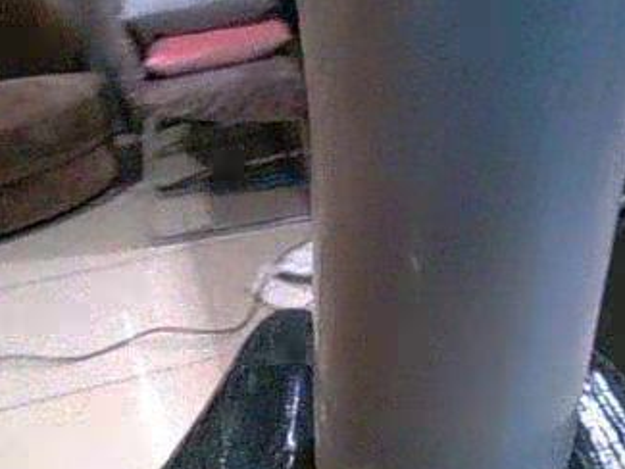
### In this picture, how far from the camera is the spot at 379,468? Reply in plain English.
Looking through the camera, the spot at 379,468 is about 5.7 centimeters away.

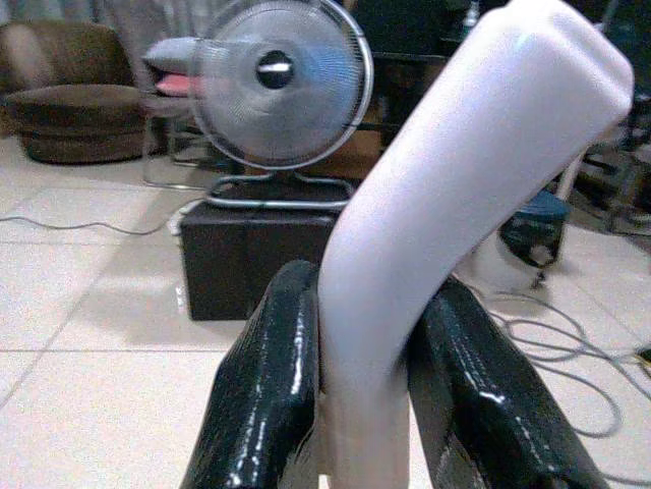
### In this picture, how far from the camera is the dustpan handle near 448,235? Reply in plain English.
Looking through the camera, the dustpan handle near 448,235 is about 6.8 centimeters away.

